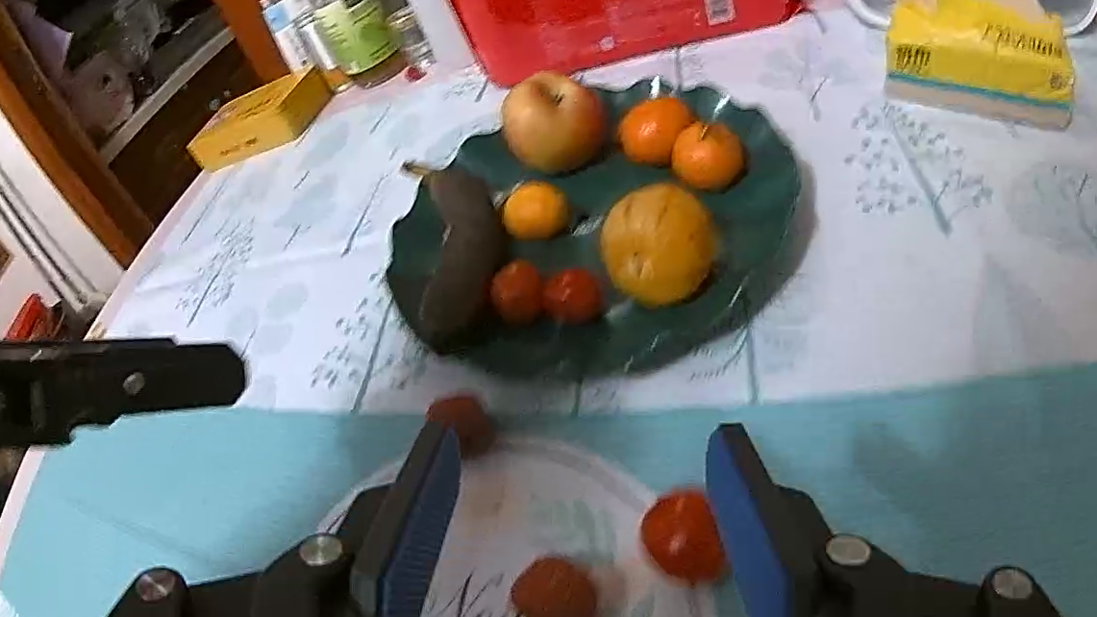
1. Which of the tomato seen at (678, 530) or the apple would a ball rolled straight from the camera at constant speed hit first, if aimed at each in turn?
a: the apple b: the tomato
b
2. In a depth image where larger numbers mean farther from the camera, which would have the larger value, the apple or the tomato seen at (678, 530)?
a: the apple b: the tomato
a
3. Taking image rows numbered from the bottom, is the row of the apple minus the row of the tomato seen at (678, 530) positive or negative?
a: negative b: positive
b
